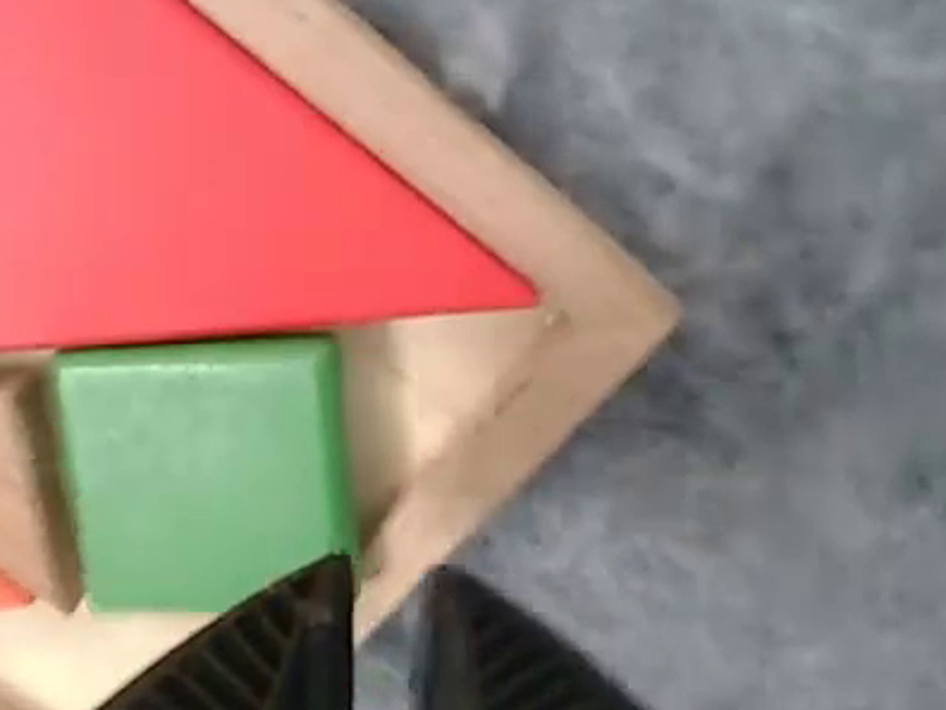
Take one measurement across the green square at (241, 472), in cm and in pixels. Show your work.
True size ≈ 3.8 cm
Endpoints: (65, 489), (348, 463)
Size in pixels = sqrt((348 - 65)^2 + (489 - 463)^2) = 284 px
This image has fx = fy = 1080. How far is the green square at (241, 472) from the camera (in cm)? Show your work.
Distance = focal length * true size / size in pixels = 1080 * 3.8 / 284 = 14.5 cm
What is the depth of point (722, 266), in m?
0.141
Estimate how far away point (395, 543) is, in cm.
15.0
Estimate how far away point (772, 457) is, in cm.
15.2
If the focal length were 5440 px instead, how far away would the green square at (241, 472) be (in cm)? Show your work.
Distance = focal length * true size / size in pixels = 5440 * 3.8 / 284 = 72.8 cm
